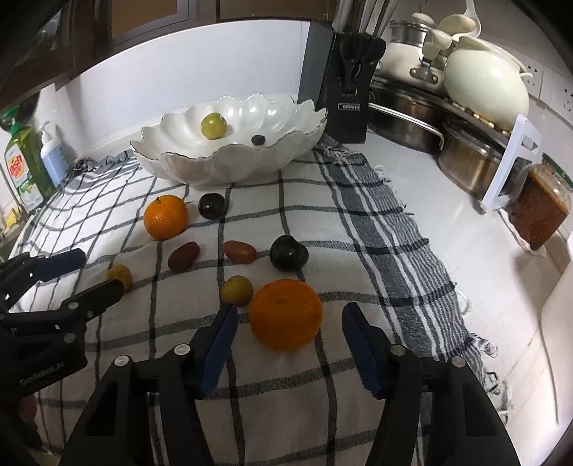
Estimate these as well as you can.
Prompt: Does the width of the dark round plum fall short of 13 mm? True or false?
Response: false

Prompt: For the black knife block near x=349, y=104, the stationary target, which direction must the small greenish-yellow fruit near x=236, y=290 be moved horizontally in the image?
Response: right

Prompt: Would getting the black knife block near x=349, y=104 to the small greenish-yellow fruit near x=236, y=290 involve moving it closer to the camera or farther from the camera?
Response: closer

